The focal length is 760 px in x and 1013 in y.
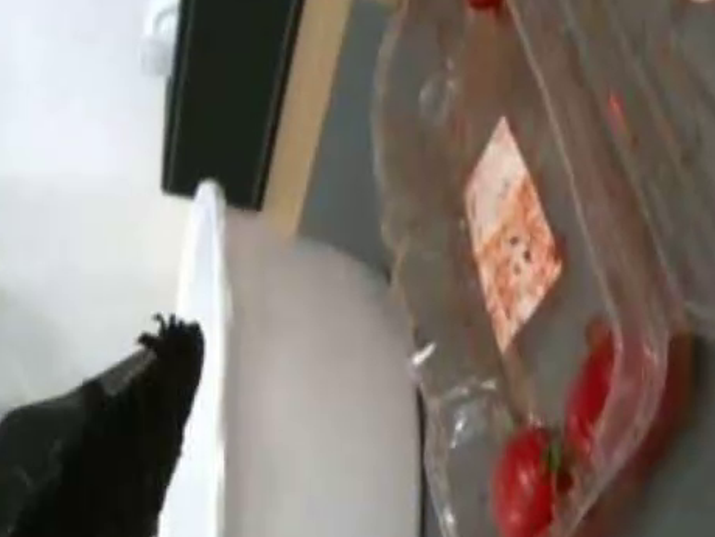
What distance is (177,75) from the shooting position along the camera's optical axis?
0.691 meters

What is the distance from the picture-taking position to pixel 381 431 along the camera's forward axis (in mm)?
318

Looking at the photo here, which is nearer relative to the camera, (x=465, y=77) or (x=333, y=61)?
(x=465, y=77)

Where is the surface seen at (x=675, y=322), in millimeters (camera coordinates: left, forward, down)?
(-78, 177, 10)

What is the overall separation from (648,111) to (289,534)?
17.5cm

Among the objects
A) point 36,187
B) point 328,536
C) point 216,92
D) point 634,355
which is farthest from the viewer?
point 36,187

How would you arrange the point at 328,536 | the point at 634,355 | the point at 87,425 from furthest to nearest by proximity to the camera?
the point at 328,536 > the point at 634,355 > the point at 87,425

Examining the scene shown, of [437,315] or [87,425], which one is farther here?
[437,315]

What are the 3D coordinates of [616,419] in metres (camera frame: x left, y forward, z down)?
(-0.059, 0.167, 0.026)

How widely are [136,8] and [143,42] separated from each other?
2.5 centimetres

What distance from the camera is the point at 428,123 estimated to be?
0.332 metres

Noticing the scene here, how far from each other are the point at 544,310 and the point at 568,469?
0.172ft

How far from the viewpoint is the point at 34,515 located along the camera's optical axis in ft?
0.288

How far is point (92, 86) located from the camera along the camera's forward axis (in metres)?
0.811

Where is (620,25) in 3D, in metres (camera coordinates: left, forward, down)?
(-0.076, 0.214, -0.053)

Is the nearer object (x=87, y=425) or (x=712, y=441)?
(x=87, y=425)

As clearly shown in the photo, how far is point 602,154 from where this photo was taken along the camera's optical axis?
200 millimetres

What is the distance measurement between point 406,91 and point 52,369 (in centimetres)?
79.9

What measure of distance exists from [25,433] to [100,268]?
879 mm

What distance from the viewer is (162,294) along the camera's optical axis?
0.973 metres

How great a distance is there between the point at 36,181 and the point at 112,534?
82.6 cm

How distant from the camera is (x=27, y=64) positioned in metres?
0.791

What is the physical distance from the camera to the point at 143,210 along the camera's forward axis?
35.56 inches
